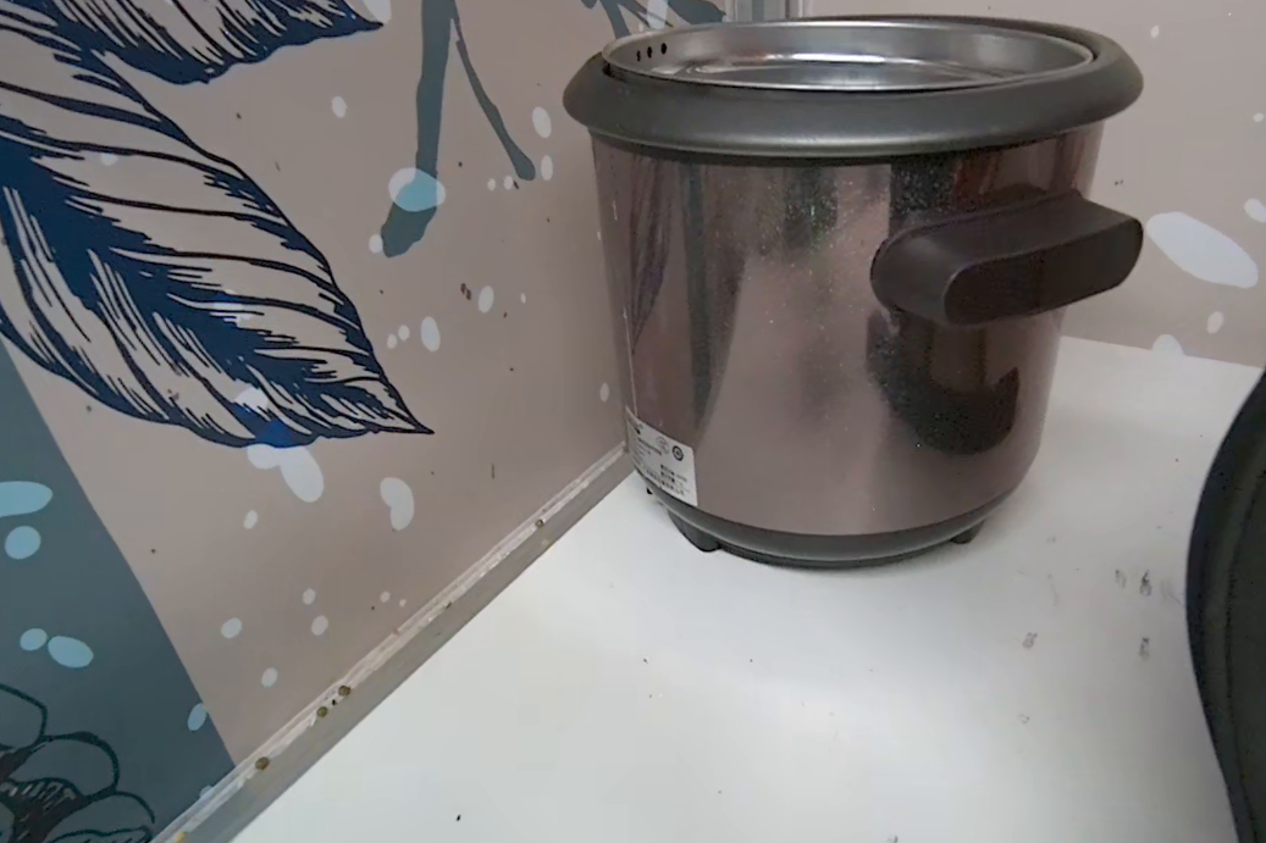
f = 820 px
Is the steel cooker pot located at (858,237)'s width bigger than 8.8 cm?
Yes
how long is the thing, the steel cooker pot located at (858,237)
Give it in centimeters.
23.5 cm
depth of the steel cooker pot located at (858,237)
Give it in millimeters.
250 mm
